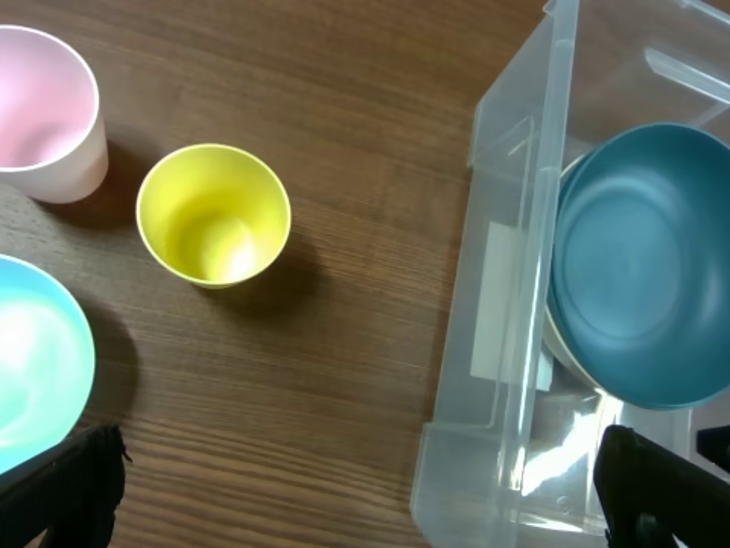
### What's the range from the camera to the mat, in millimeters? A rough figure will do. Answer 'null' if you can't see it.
null

### Could you figure out which of the surface at (x=300, y=95) and the pink cup is farther away? Answer 'null' if you can't see it.
the surface at (x=300, y=95)

### Estimate depth: the yellow cup. Use millimeters. A rough figure will do. Answer 'null' if you can't see it.
327 mm

### I'd like the distance from the camera to the surface at (x=231, y=111). Use millimeters. A rough figure will do.
354 mm

